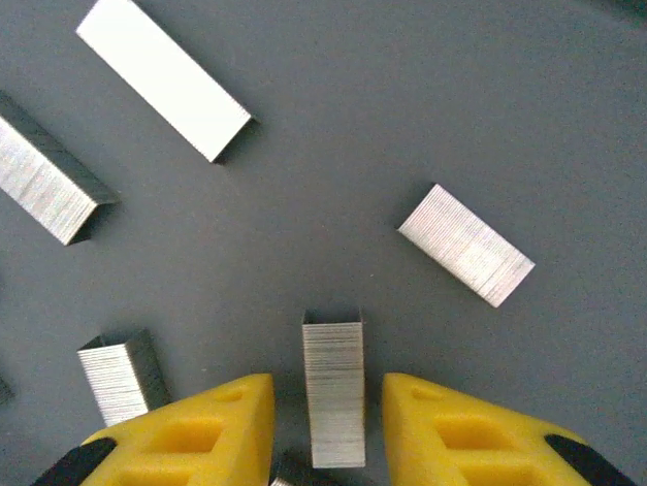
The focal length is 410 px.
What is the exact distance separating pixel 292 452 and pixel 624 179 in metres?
0.096

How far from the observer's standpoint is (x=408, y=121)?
81 millimetres

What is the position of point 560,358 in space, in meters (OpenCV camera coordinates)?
(0.053, 0.026, 0.091)

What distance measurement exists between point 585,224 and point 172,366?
0.097 meters

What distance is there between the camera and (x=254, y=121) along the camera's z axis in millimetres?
83

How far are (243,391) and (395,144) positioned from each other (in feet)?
0.191

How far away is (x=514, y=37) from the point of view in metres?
0.077

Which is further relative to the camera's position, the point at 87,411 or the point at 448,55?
the point at 87,411

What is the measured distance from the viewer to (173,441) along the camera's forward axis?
70 mm

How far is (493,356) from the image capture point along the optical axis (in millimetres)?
91

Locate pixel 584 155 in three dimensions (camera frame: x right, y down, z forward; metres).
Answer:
(0.052, -0.018, 0.081)

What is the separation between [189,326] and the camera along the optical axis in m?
0.094

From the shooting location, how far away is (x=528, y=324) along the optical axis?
0.089m

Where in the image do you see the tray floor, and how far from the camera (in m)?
(408, 97), 0.080 m

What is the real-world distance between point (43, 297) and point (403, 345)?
0.086 metres

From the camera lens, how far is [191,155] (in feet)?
0.281
